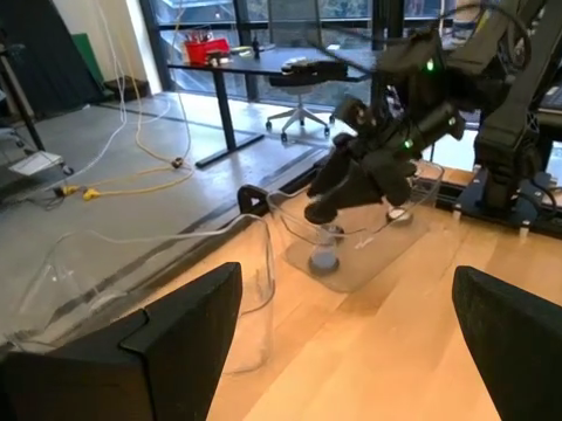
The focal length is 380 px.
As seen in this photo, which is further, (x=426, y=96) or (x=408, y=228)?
(x=408, y=228)

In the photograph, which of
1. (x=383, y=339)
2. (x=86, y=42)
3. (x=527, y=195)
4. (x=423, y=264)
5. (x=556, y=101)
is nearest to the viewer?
(x=383, y=339)

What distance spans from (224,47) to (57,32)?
2.998 metres

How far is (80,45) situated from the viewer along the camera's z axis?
4810 mm

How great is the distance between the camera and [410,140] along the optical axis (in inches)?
17.14

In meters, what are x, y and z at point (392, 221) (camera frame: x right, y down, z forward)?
(0.194, 0.019, 0.643)

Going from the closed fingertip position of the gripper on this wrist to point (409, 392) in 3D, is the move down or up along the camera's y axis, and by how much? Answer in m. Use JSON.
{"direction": "down", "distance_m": 0.169}

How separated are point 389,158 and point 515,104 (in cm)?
27.8

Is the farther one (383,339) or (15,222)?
(15,222)

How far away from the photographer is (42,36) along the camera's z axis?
4.420 m

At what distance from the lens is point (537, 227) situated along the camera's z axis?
1.867 ft

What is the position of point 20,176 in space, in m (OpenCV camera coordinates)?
(-1.980, -0.263, 3.031)

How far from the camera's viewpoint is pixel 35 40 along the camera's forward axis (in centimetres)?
436.4

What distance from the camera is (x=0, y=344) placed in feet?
5.532

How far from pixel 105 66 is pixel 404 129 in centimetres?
536.5

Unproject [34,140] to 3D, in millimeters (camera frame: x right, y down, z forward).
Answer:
(-2010, -570, 3247)

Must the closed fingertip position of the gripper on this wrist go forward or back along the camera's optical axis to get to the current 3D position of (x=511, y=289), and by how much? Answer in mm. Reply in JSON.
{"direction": "back", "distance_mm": 26}

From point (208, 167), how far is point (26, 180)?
1.358 meters

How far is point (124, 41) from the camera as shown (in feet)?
15.731

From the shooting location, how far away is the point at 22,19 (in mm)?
4236

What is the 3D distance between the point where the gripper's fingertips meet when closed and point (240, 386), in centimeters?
35.6

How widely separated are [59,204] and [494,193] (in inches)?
113.22

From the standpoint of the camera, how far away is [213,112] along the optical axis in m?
4.202

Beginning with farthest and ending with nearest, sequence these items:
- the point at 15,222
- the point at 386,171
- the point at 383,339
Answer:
the point at 15,222, the point at 383,339, the point at 386,171

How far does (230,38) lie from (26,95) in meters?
2.340

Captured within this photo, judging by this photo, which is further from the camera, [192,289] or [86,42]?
[86,42]

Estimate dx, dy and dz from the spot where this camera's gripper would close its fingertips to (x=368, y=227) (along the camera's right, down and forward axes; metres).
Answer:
(0.131, 0.009, 0.531)
